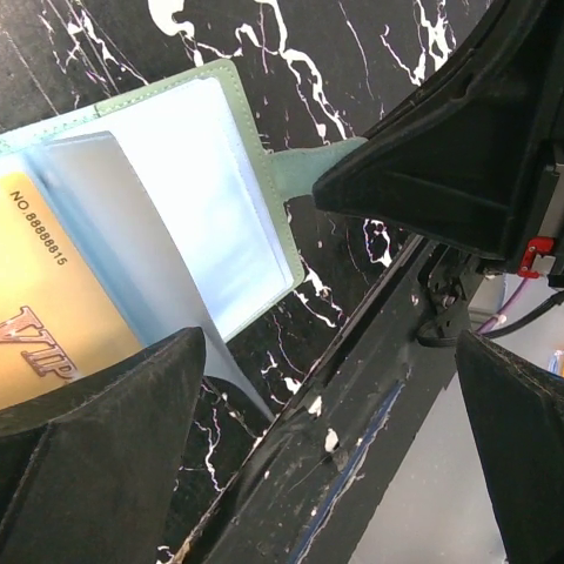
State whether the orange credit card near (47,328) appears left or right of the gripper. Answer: Left!
